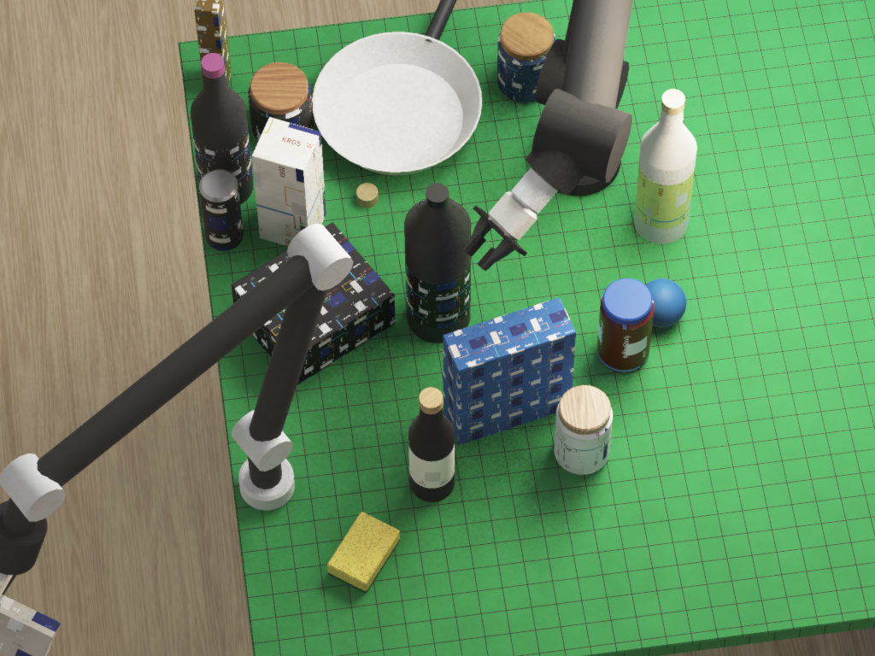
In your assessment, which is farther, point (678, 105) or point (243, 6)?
point (243, 6)

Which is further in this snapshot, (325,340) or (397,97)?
(397,97)

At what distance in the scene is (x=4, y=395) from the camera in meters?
5.414

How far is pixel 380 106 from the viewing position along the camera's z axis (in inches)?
181.41

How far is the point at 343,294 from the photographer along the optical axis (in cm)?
436.3

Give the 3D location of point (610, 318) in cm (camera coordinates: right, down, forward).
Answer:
(22.9, -1.3, 428.0)

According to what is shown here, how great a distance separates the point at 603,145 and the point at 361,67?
68.1 cm

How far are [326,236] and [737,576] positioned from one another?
29.75 inches

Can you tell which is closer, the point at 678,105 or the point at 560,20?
the point at 678,105

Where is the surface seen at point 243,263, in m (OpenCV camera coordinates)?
(-0.268, -0.089, 4.480)

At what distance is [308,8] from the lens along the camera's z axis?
5.817 m

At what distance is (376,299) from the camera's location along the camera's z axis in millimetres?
4359

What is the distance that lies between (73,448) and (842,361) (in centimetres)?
113.2

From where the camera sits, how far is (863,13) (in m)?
4.691

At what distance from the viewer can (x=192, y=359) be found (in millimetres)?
3871

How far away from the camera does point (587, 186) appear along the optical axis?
14.798 feet

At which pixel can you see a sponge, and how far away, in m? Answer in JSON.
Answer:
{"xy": [363, 552], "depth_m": 4.220}

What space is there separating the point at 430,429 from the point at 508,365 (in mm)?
140
